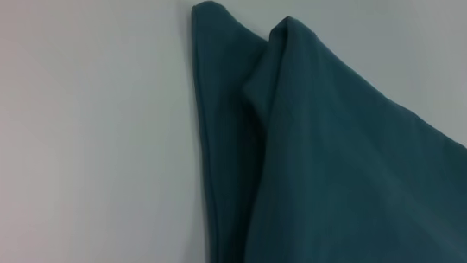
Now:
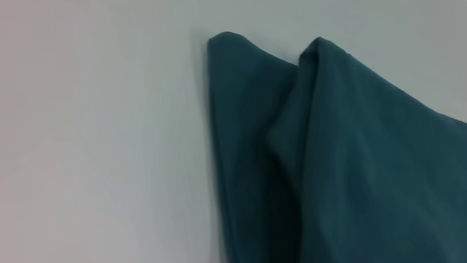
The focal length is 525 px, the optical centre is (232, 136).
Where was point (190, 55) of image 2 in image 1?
[176, 16]
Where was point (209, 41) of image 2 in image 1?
[193, 7]
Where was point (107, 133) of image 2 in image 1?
[106, 64]
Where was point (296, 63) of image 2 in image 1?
[267, 38]
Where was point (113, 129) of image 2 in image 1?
[111, 62]
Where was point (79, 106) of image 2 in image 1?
[83, 39]
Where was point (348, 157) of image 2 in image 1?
[307, 119]
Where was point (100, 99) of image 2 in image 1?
[101, 36]
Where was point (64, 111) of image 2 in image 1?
[70, 40]
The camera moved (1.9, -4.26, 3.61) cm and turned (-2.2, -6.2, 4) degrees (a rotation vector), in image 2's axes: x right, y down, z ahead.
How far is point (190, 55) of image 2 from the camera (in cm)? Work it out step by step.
Same point in image 1: (176, 16)
Lens distortion: small
Corrected for the turn = (176, 16) rotated by (2.2, 6.2, -4) degrees = (224, -2)
Shift in y = -2 - 55 = -57 px
Pixels from centre = -2 - 136 = -138 px
Depth = (focal length * move down - pixels from centre * move ahead) / shift = (525 * (-4.26) - (-138) * 3.61) / (-57) = (-2236.5 - (-498.18)) / (-57) = -1738.32 / (-57) = 30.5 cm
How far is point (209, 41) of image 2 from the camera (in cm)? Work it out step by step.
Same point in image 1: (193, 7)
Lens distortion: small
Corrected for the turn = (193, 7) rotated by (2.2, 6.2, -4) degrees = (240, -13)
Shift in y = -13 - 41 = -54 px
Pixels from centre = -13 - 136 = -149 px
Depth = (focal length * move down - pixels from centre * move ahead) / shift = (525 * (-4.26) - (-149) * 3.61) / (-54) = (-2236.5 - (-537.89)) / (-54) = -1698.61 / (-54) = 31.5 cm
